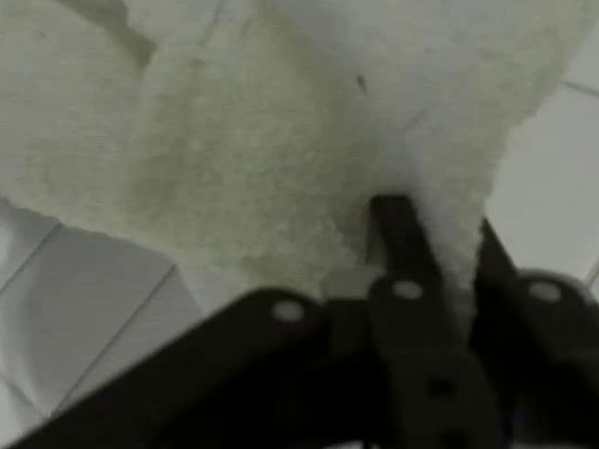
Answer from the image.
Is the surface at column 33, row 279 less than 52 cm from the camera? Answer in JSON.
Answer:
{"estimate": true}
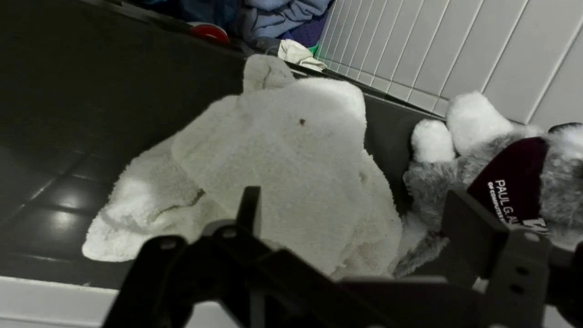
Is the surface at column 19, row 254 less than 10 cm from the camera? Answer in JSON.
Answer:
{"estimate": false}
